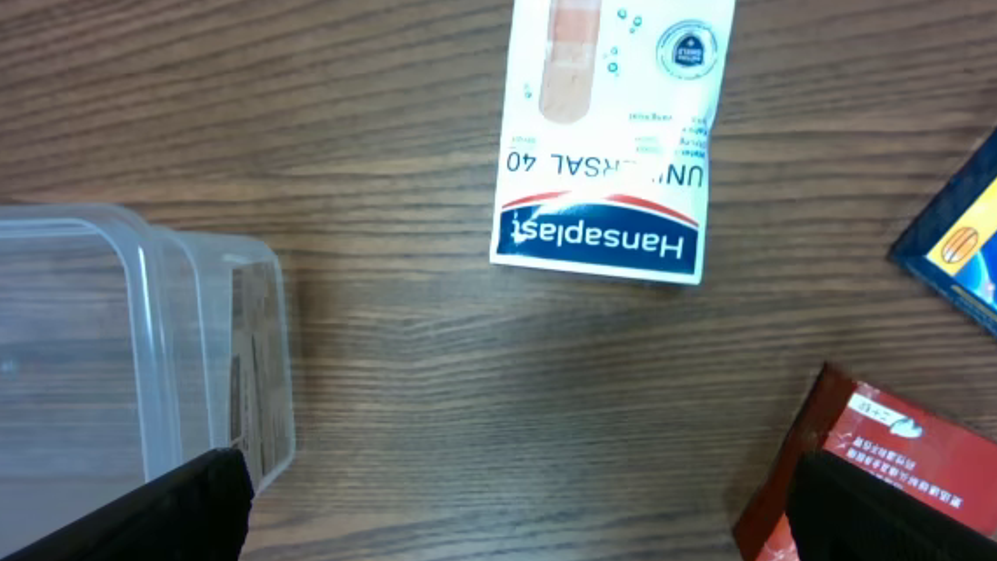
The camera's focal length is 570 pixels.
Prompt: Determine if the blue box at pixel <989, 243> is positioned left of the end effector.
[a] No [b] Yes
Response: a

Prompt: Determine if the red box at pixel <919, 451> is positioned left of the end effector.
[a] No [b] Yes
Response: a

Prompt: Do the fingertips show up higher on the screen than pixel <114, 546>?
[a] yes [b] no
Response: a

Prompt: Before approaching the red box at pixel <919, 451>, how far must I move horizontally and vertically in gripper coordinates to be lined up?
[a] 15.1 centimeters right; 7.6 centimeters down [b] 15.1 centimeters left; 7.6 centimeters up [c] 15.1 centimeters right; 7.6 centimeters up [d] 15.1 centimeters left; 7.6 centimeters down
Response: a

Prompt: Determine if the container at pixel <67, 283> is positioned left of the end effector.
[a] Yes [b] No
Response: a

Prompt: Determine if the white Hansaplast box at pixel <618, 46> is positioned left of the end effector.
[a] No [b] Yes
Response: a

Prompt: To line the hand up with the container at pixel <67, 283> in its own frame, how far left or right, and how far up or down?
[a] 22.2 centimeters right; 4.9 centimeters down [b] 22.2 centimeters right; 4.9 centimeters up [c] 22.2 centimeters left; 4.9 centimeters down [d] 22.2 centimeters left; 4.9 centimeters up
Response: c

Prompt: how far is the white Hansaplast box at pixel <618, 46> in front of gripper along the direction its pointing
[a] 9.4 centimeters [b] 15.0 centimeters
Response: b

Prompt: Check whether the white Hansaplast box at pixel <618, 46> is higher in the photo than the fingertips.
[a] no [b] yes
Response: b

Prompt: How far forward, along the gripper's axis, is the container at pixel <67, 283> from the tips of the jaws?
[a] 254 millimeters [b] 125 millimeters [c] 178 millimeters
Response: c

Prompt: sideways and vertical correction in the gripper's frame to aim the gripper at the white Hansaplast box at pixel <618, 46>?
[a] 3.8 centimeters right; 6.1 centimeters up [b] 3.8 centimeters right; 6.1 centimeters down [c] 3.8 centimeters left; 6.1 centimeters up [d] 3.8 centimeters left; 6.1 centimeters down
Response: a

